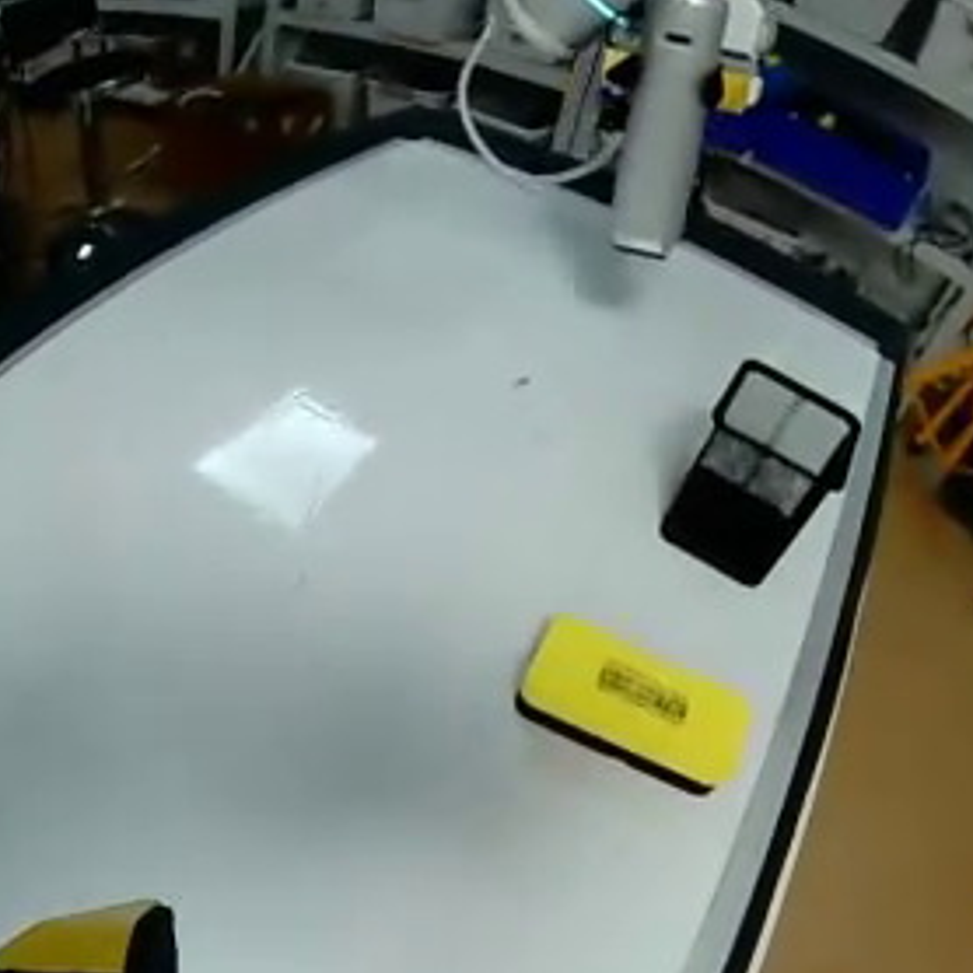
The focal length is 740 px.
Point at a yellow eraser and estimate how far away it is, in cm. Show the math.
Location: (593, 687)
Edge pixels: (535, 660), (739, 752)
Size in pixels = sqrt((739 - 535)^2 + (752 - 660)^2) = 224 px
Real size ≈ 10.8 cm
Distance = focal length * real size / size in pixels = 740 * 10.8 / 224 = 35.7 cm
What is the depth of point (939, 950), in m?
1.160
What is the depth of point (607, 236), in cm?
65.5
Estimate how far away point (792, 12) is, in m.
1.310
